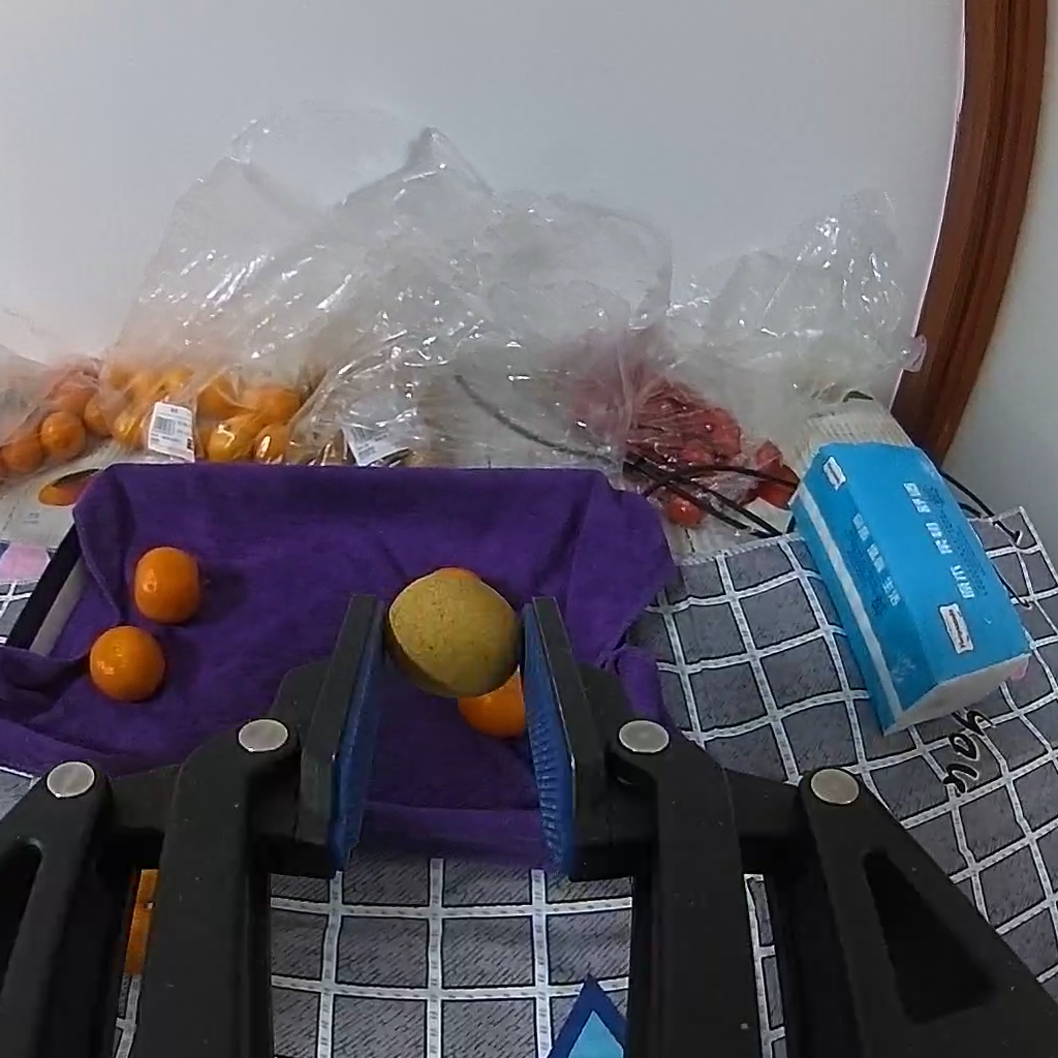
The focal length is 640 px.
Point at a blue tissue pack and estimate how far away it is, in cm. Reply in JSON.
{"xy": [920, 601], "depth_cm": 23.6}
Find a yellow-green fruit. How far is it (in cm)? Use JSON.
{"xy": [455, 639], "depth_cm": 11.0}
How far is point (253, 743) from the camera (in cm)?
7.3
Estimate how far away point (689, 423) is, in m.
0.400
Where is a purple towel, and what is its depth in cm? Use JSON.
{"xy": [283, 546], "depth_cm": 37.2}
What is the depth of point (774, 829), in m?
0.060
